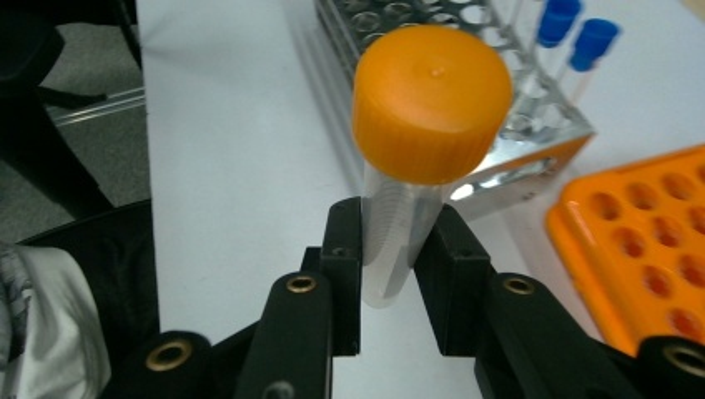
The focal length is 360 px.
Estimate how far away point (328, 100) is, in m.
0.31
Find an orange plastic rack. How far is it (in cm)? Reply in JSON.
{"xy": [626, 220], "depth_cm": 19.7}
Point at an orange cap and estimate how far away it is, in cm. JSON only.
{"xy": [431, 102], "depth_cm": 4.0}
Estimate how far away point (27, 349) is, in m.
0.28
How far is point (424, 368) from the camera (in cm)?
21.5
